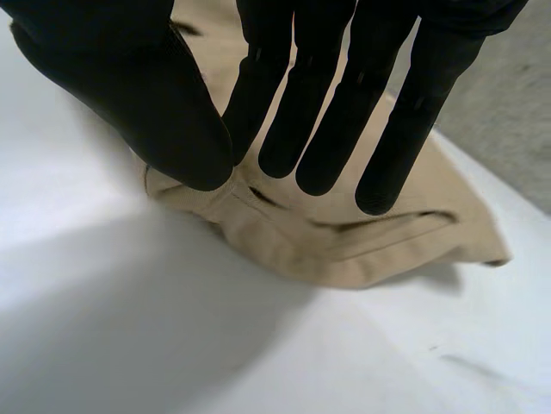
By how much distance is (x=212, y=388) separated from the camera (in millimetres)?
117

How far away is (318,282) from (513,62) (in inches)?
22.73

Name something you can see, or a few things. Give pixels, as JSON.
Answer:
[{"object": "beige cloth", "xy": [345, 242]}]

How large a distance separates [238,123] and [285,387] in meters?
0.103

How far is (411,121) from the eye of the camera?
119mm

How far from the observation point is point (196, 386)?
4.55 inches

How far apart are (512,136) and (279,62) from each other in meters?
0.583

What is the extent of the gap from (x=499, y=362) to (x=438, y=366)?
53 mm

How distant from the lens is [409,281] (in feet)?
0.689

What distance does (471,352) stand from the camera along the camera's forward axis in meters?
0.188

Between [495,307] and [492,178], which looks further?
[492,178]

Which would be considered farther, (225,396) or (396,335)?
(396,335)

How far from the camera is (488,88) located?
0.565 m

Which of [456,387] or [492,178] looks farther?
[492,178]

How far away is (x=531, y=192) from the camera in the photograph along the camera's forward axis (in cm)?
55.9

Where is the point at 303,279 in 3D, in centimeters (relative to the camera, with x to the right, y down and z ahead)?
(1.6, 3.8, 17.3)

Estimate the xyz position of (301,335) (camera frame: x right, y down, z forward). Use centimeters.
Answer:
(1.3, 5.7, 14.6)

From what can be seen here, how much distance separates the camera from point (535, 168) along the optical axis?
0.549 meters
